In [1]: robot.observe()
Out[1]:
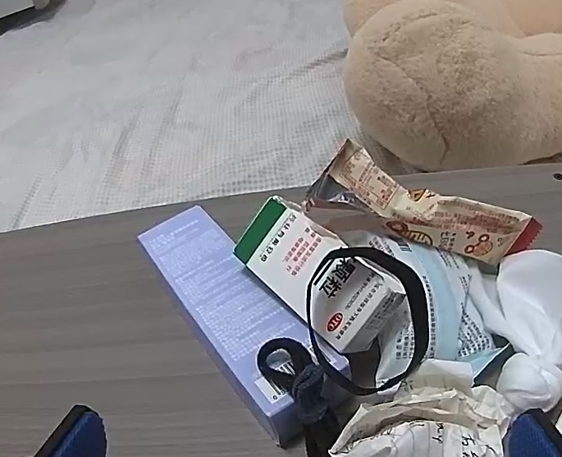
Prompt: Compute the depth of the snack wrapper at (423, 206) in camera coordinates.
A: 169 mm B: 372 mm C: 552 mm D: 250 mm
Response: D

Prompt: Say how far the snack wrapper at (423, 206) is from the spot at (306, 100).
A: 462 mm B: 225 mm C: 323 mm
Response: A

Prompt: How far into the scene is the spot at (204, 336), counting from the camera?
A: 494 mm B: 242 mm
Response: B

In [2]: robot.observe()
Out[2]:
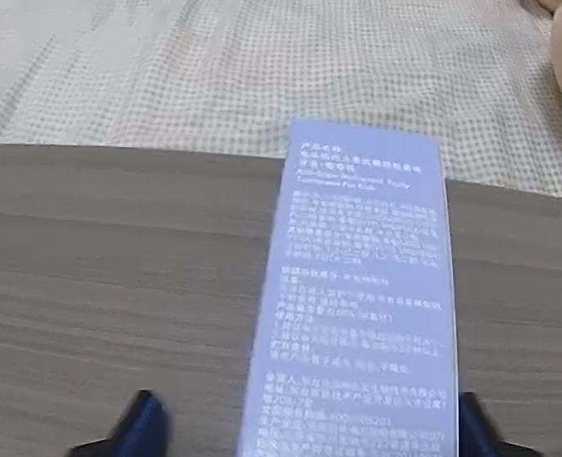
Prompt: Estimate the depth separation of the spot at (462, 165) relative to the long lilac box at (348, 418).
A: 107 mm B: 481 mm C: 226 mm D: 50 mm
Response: C

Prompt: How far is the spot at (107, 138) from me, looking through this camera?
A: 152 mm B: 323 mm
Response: B

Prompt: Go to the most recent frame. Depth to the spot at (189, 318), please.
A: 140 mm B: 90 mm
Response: A

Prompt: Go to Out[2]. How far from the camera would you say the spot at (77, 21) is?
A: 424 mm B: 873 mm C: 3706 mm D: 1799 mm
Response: A

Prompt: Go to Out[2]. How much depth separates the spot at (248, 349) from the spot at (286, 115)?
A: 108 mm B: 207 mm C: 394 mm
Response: B

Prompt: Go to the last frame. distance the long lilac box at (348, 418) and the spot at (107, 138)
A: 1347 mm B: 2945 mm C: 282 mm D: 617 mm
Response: C

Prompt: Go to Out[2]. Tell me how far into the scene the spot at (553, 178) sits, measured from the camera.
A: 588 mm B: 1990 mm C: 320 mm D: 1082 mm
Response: C

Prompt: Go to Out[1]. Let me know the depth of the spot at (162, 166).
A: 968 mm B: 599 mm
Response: B

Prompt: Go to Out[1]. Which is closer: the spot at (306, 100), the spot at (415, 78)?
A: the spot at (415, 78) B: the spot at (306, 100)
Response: A

